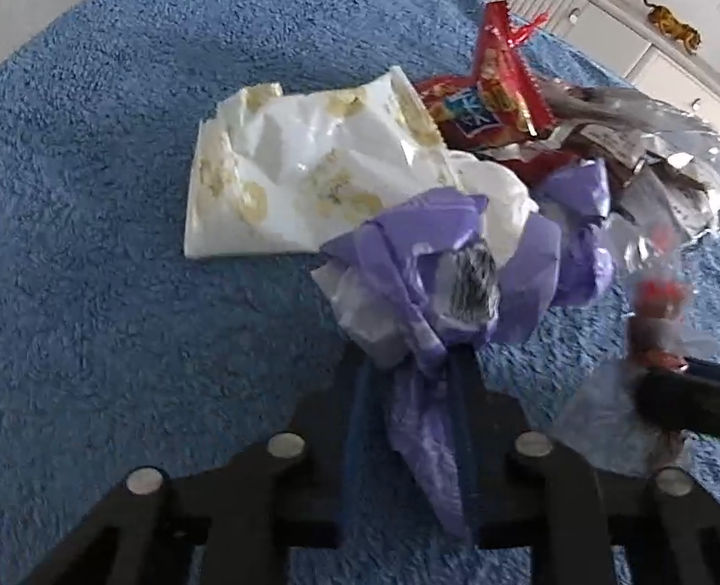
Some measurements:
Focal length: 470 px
pixel x=553, y=380 depth value: 16 cm
more distant: pixel x=401, y=486 or pixel x=454, y=142: pixel x=454, y=142
viewer distance to pixel x=456, y=205: 10 cm
